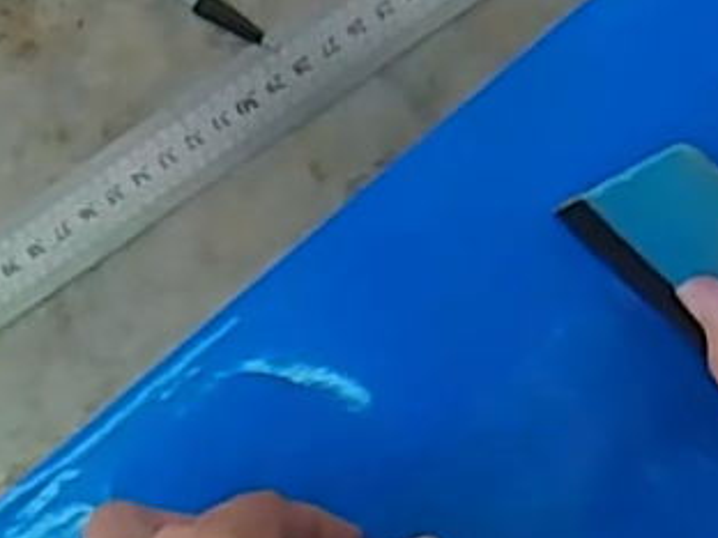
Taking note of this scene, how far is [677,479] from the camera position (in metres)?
0.464

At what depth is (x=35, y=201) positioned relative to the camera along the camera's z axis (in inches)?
16.40

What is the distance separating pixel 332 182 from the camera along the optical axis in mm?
418

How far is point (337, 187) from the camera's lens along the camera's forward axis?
41.8 centimetres

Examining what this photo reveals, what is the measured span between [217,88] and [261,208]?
39mm

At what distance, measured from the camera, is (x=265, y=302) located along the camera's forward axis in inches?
17.15

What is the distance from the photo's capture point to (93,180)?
41.6 centimetres

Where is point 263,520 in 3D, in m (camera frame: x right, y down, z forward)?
(-0.027, 0.070, 0.376)

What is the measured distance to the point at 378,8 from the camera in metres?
0.412

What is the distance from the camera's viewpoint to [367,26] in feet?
1.352

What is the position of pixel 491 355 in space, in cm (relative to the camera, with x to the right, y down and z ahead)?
(4.4, 2.9, 46.3)

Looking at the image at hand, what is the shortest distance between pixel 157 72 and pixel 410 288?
10.9 cm

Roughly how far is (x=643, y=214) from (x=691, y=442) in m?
0.101

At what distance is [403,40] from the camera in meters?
0.414

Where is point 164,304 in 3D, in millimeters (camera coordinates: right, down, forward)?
(-61, 11, 423)
